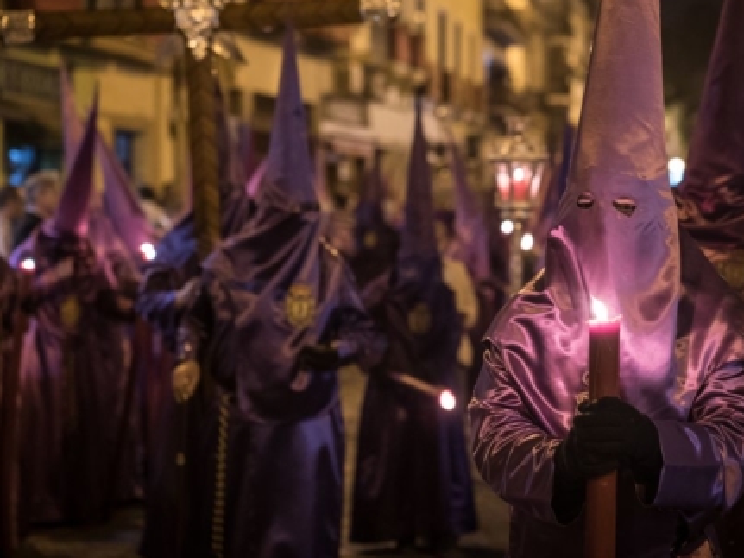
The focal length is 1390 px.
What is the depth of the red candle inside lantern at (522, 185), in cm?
843.0
